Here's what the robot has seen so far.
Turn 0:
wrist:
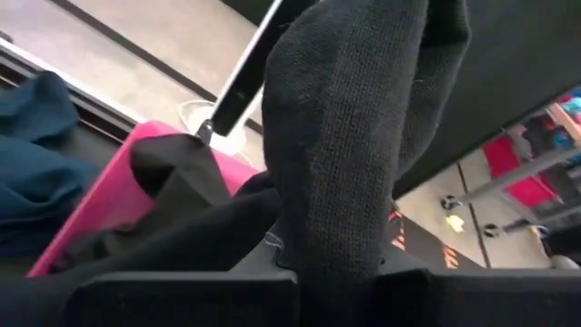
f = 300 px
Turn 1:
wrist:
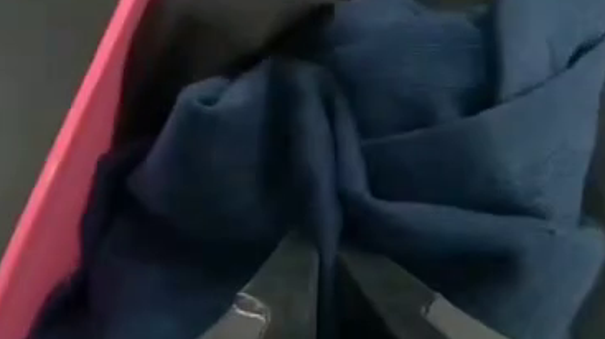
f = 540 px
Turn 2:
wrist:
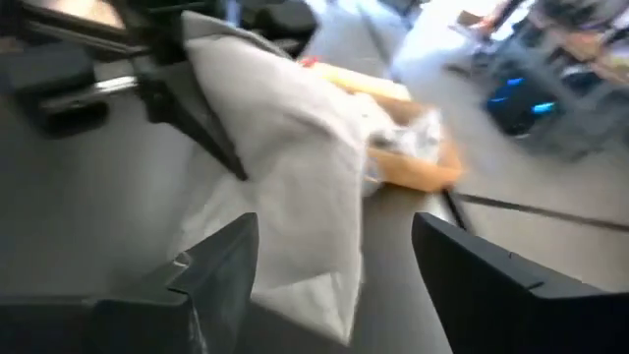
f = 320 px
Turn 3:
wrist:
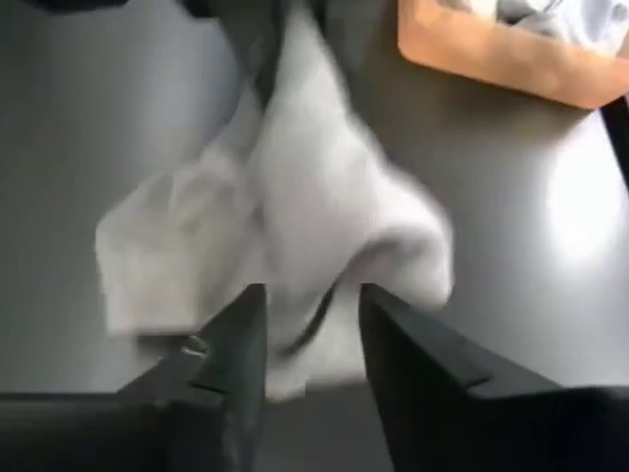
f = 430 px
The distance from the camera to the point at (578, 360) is 0.35 meters.
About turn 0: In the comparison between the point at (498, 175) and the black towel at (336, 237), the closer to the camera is the black towel at (336, 237).
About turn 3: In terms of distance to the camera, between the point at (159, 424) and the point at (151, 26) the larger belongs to the point at (151, 26).
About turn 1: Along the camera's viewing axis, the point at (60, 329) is 0.10 meters out.
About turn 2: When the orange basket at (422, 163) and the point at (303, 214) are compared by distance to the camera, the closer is the point at (303, 214).
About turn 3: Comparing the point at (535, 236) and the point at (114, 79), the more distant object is the point at (535, 236).
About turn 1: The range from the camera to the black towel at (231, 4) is 0.11 meters.
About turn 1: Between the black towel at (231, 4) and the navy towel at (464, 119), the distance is 0.05 meters.
